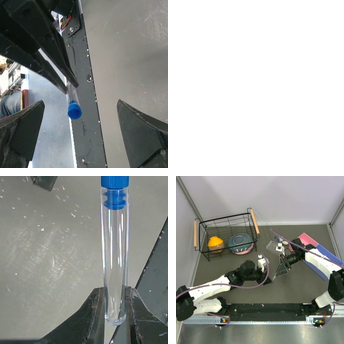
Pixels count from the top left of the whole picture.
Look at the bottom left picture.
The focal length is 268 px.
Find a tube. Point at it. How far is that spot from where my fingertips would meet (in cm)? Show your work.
Where the fingertips would meet: at (115, 295), depth ≈ 14.9 cm
Tube: at (115, 234), depth ≈ 12.5 cm
Ahead = object depth - fingertip depth = 12.5 - 14.9 = -2.4 cm
Right of the fingertips ≈ 0.0 cm
Down from the fingertips ≈ -3.2 cm
Straight-line distance = √(ahead² + right² + down²) = √((-2.4)² + 0.0² + (-3.2)²) = 4.0 cm
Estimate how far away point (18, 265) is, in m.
0.268
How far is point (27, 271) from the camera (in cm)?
27.2
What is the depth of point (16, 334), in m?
0.258
